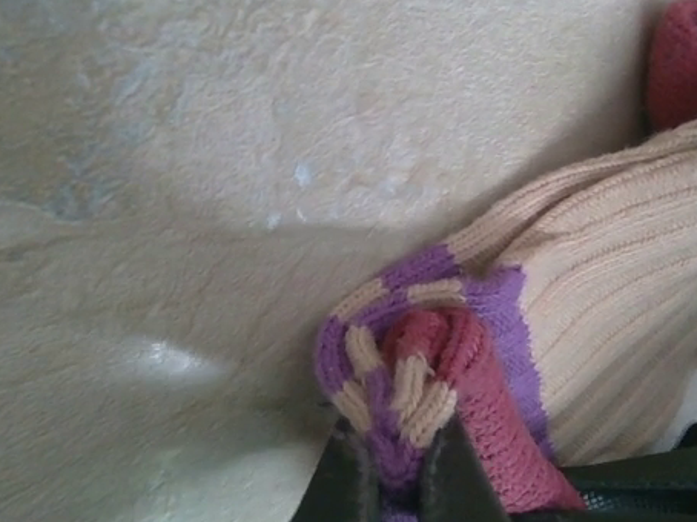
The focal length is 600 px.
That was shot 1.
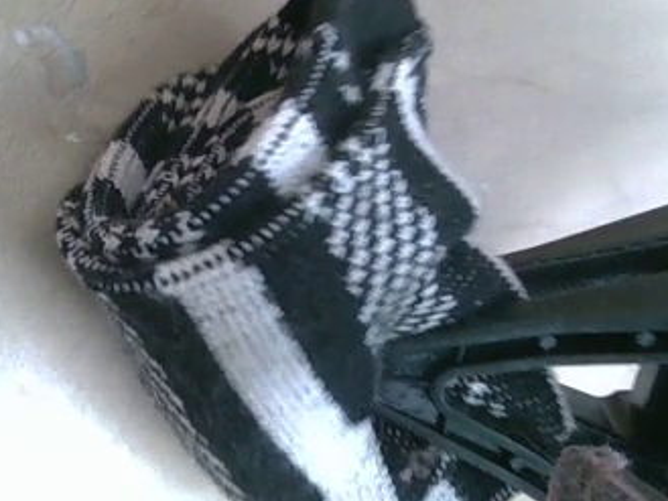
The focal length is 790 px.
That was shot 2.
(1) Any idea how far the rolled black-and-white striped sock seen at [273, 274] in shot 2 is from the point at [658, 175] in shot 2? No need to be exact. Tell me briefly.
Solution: 11 inches or so.
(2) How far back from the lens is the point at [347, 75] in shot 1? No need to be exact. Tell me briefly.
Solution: Maybe 3 inches.
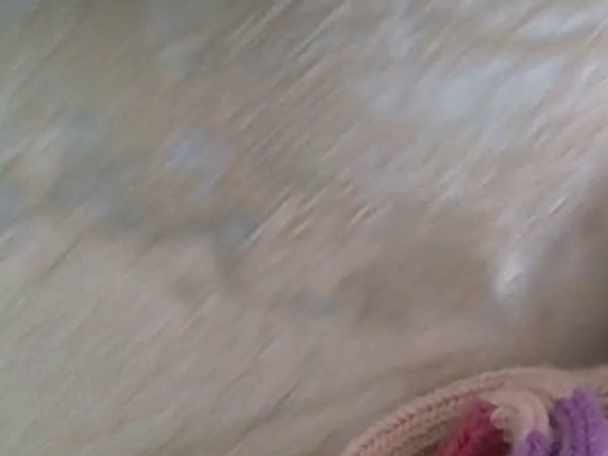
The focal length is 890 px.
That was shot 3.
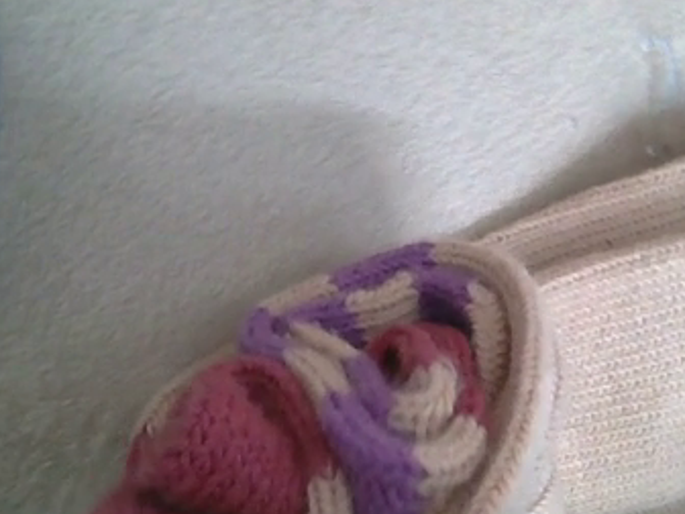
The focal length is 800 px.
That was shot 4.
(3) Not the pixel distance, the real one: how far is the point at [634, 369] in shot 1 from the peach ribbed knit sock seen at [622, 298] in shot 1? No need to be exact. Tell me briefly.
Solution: Close to 1 inch.
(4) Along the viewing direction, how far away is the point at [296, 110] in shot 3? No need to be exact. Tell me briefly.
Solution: Roughly 4 inches from the viewpoint.
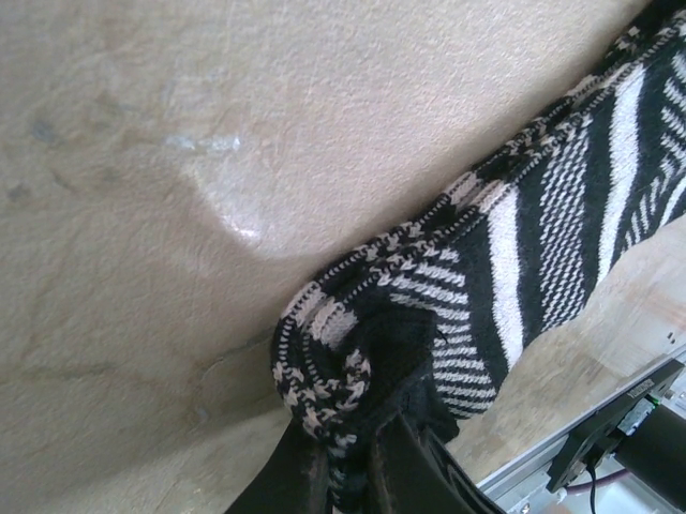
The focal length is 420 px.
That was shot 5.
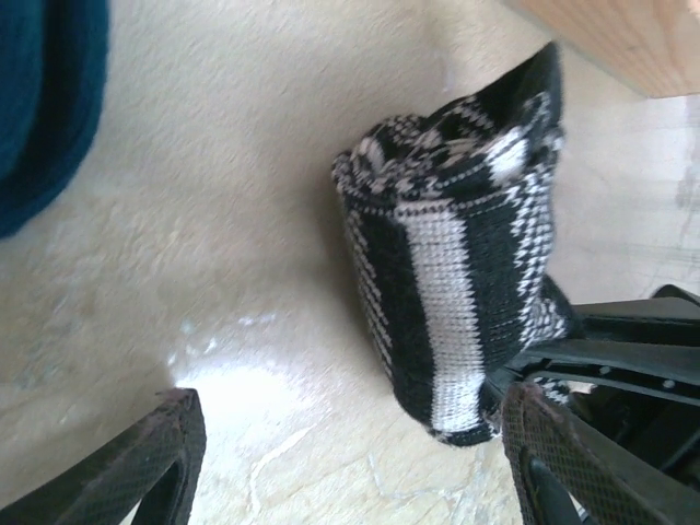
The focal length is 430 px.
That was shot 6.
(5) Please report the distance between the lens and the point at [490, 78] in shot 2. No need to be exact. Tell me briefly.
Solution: That's 9 inches.
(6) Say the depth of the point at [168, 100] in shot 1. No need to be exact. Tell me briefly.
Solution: About 3 inches from the camera.
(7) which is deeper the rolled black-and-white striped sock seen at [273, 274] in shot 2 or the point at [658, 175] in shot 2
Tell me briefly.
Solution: Looks like the point at [658, 175] in shot 2.
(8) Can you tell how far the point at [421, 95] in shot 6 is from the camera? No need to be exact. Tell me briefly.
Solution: The point at [421, 95] in shot 6 sits about 6 inches away.
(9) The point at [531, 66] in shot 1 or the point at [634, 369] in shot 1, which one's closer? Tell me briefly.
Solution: The point at [531, 66] in shot 1, it seems.
